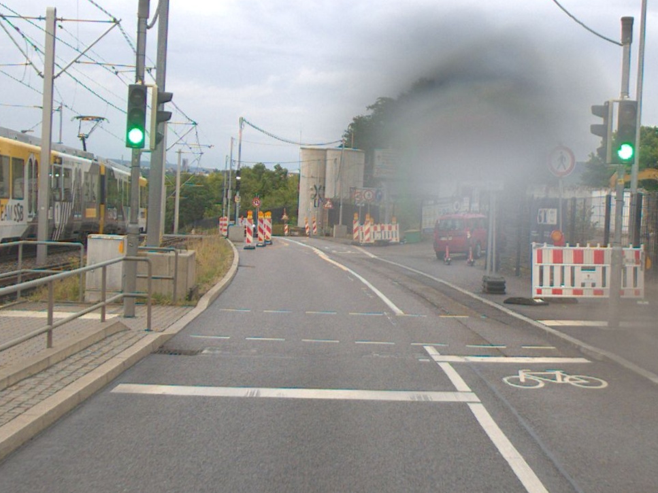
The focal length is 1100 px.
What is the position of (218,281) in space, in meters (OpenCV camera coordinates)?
(-2.37, 0.72, 23.76)

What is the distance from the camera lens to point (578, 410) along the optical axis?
8855 millimetres

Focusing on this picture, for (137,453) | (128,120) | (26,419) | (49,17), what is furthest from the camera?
(49,17)

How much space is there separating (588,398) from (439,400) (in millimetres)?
1303

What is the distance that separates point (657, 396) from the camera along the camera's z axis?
9.59 meters

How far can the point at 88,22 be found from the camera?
34.0 metres

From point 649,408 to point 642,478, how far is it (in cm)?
242

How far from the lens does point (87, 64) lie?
112ft

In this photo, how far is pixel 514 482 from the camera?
21.7 feet

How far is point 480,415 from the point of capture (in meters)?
8.73

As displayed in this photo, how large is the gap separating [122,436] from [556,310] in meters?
12.1

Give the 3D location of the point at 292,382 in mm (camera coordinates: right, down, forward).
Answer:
(-343, 1206, 10273)

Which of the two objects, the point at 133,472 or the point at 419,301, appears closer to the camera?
the point at 133,472

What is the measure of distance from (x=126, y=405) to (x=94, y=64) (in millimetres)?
26680

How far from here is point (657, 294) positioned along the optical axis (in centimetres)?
2281

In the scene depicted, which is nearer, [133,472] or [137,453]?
[133,472]

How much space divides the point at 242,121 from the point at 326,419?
5489 centimetres

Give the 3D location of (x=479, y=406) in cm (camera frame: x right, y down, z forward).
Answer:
(125, 126, 912)

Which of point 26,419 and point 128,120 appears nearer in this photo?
point 26,419

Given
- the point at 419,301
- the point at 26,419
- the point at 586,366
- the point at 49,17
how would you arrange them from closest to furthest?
the point at 26,419
the point at 586,366
the point at 419,301
the point at 49,17

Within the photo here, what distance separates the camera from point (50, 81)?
33974 mm

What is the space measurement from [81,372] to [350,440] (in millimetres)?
3249

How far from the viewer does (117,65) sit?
3418cm
